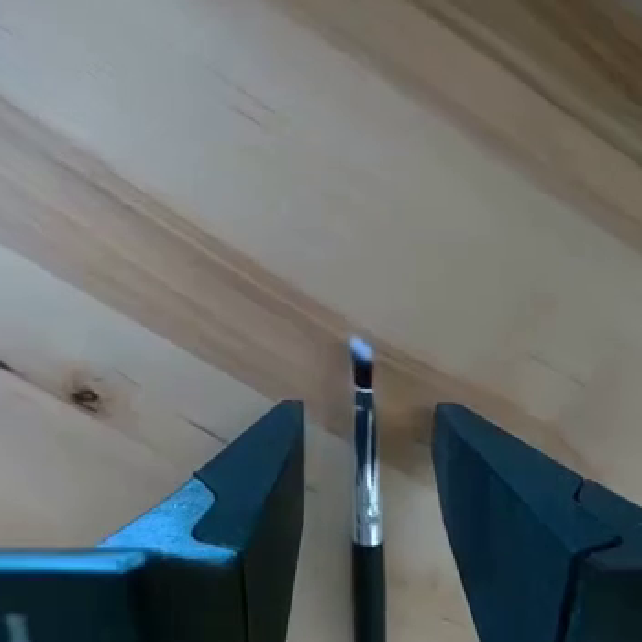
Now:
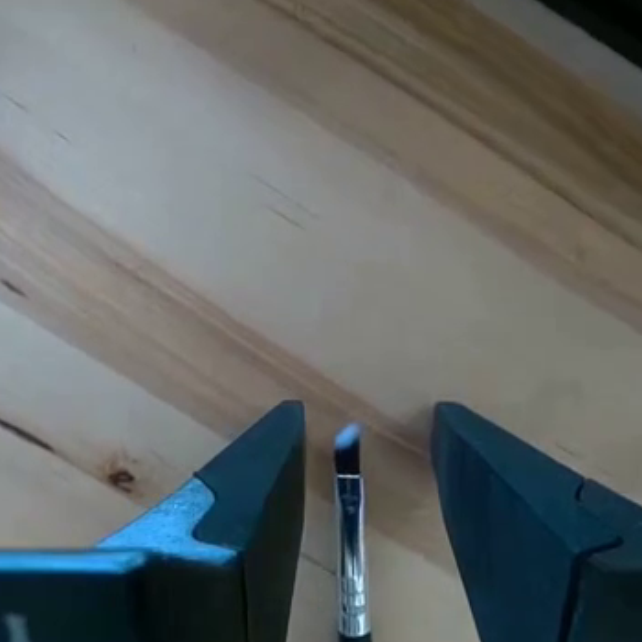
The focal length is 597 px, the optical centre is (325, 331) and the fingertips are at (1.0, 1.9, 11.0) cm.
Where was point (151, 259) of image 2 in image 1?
[112, 169]
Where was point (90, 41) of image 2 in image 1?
out of view
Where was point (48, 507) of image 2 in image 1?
[12, 434]
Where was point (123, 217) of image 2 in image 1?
[77, 119]
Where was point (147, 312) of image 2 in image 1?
[108, 224]
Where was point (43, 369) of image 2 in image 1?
out of view
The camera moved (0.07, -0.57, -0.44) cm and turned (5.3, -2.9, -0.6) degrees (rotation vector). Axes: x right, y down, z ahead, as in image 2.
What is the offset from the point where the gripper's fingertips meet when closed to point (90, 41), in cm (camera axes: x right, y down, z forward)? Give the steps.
In image 1: out of view, so can't triangulate
Estimated depth ≈ 10.1 cm
Right of the camera = (x - centre x) * depth / focal length = (90 - 325) * 10.1 / 597 = -4.0 cm
Down from the camera = (y - centre y) * depth / focal length = (41 - 331) * 10.1 / 597 = -4.9 cm
Offset = (right, down, depth) - fingertips = (-4.0, -4.9, 10.1) - (1.0, 1.9, 11.0) = (-5.0, -6.8, -0.9) cm
Between the fingers? no
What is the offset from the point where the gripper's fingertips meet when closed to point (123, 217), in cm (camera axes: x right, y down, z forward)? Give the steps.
In image 1: (77, 119)
Lens distortion: small
Without the rotation = (77, 119) rotated by (-5.3, 2.9, 0.6) degrees = (120, 180)
Parallax in y = 180 - 217 = -37 px
Pixels from centre = 180 - 331 = -151 px
Depth = (focal length * move down - pixels from centre * move ahead) / parallax = (597 * (-0.57) - (-151) * (-0.44)) / (-37) = (-340.29 - 66.44) / (-37) = -406.73 / (-37) = 11.0 cm
Right of the camera = (x - centre x) * depth / focal length = (123 - 325) * 11.0 / 597 = -3.7 cm
Down from the camera = (y - centre y) * depth / focal length = (217 - 331) * 11.0 / 597 = -2.1 cm
Offset = (right, down, depth) - fingertips = (-3.7, -2.1, 11.0) - (1.0, 1.9, 11.0) = (-4.7, -4.0, 0.0) cm
Between the fingers? no
